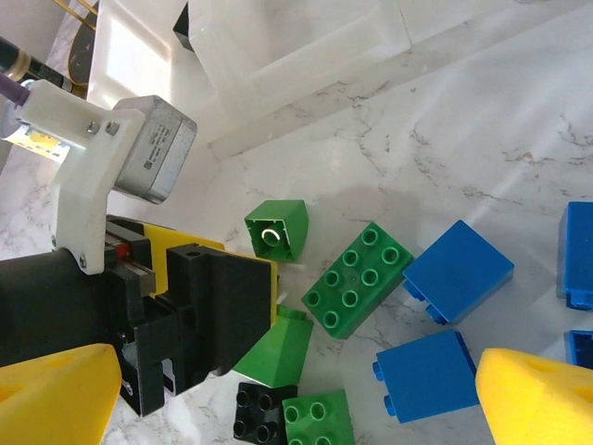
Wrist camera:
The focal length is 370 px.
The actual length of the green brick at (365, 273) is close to 6.2 cm.
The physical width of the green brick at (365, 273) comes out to 3.5 cm.
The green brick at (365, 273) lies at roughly 20.0 cm from the camera.
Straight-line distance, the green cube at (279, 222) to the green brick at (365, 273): 6.7 cm.
